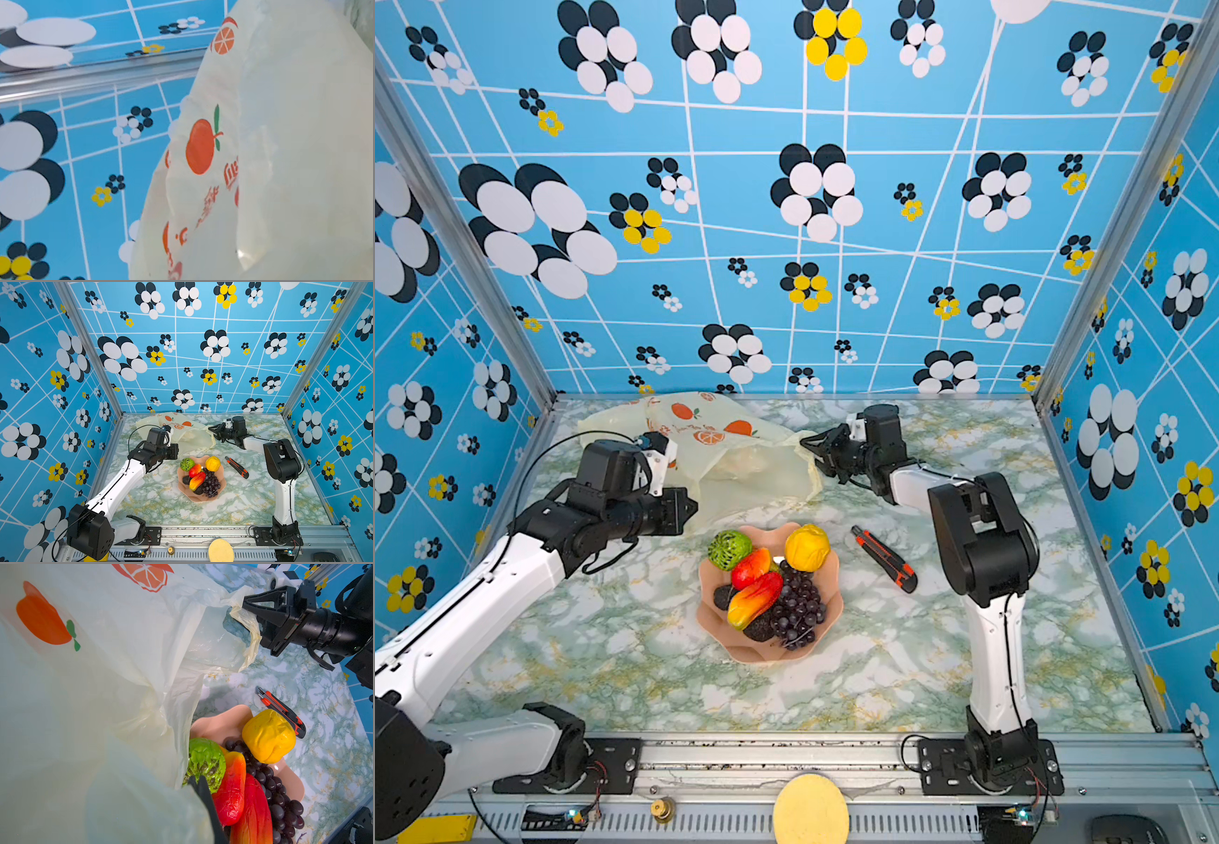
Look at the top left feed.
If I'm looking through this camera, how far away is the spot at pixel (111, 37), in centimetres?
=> 63.9
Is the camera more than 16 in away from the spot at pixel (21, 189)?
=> Yes
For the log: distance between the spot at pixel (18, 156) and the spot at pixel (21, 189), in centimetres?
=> 5.5
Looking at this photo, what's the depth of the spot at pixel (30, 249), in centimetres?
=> 75.3
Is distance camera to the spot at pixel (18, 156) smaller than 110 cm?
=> Yes
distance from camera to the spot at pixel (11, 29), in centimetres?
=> 58.2
